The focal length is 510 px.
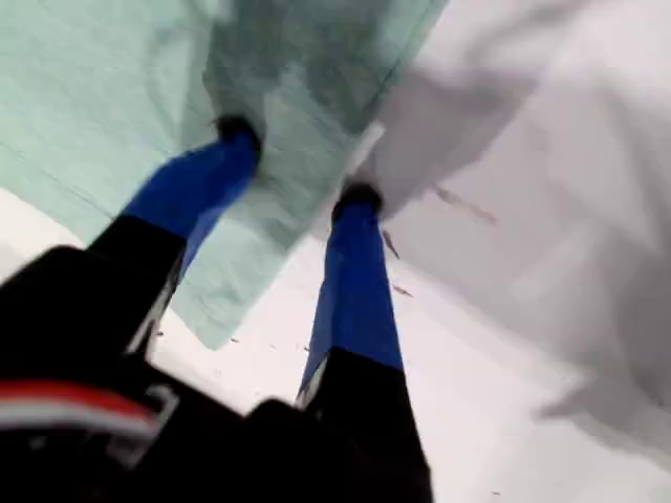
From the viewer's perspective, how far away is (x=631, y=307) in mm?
134

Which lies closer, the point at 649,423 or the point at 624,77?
the point at 624,77

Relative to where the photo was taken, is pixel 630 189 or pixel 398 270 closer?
pixel 630 189

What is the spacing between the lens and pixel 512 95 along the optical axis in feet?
0.37

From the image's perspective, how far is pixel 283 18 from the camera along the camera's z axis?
119 mm

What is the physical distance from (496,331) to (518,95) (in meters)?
0.07

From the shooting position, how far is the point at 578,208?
12.2 centimetres

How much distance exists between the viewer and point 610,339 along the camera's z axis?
0.14 metres

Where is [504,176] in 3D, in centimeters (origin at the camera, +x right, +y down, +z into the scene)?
(4.2, -1.8, 12.5)

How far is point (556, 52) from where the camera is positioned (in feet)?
0.34

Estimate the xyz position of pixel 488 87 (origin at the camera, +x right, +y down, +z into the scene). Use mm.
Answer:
(34, -36, 113)

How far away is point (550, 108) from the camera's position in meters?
0.11

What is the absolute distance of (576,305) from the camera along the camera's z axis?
0.459 feet

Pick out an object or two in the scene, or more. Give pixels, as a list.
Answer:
- fabric [95,105]

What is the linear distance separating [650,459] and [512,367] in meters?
0.06

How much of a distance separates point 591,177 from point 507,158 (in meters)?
0.02

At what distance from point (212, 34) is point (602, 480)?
195 mm
